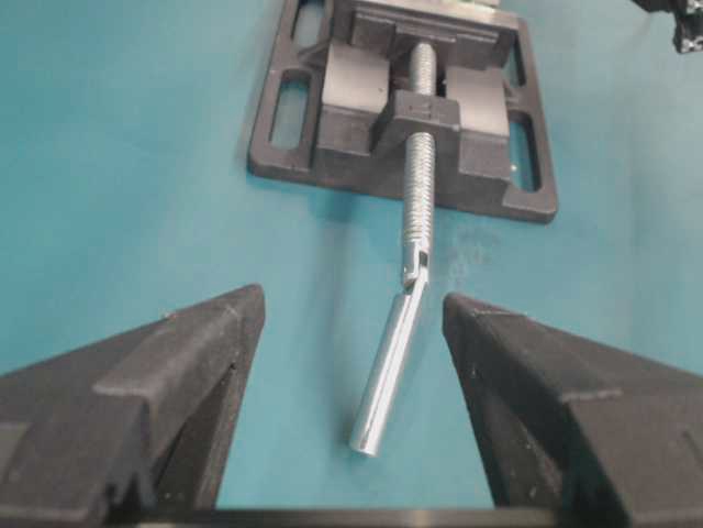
For my depth test, please say which of point (x=280, y=168) and point (x=286, y=361) is the farther object.
Options: point (x=280, y=168) | point (x=286, y=361)
=> point (x=280, y=168)
Find the distance between point (x=480, y=353) and point (x=609, y=282).
Options: 0.07 m | 0.24 m | 0.13 m
=> 0.24 m
Pick the farther one: point (x=511, y=44) or point (x=378, y=255).
Options: point (x=511, y=44) | point (x=378, y=255)
=> point (x=511, y=44)
In this picture, how far from the camera is point (x=609, y=282)?
Options: 0.08 m | 0.34 m | 0.16 m
=> 0.34 m
